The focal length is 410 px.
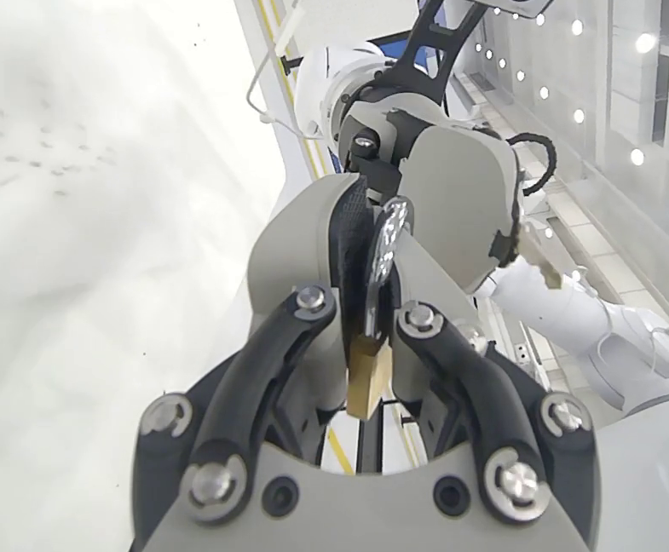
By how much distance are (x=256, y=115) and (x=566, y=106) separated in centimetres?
690.8

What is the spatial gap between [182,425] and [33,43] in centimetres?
28.7

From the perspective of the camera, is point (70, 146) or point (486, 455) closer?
point (486, 455)

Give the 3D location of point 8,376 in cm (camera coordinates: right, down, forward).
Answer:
(-17.0, 5.2, 23.0)

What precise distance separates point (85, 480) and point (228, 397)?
0.853ft

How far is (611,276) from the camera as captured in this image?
563.8cm

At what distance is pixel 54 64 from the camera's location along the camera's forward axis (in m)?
0.26

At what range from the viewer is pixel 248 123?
56.8 centimetres

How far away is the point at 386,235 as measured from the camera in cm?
11.3

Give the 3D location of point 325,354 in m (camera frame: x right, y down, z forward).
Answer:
(-0.002, 0.017, 0.092)

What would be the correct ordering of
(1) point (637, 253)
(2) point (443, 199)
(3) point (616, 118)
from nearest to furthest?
(2) point (443, 199) → (3) point (616, 118) → (1) point (637, 253)

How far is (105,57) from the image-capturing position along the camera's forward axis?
11.93 inches

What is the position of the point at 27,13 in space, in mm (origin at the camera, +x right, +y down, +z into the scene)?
(-192, -160, 238)

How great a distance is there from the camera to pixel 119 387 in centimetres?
30.8

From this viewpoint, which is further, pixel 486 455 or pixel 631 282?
pixel 631 282

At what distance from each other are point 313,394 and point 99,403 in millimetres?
252

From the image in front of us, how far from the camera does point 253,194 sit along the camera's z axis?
0.57 meters

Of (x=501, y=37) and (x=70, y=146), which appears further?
(x=501, y=37)

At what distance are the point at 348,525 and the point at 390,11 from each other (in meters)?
2.99

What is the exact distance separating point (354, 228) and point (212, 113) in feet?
1.39

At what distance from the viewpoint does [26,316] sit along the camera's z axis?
24.1 centimetres

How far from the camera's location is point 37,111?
9.70 inches

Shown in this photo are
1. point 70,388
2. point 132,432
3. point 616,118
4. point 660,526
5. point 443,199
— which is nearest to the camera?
point 443,199
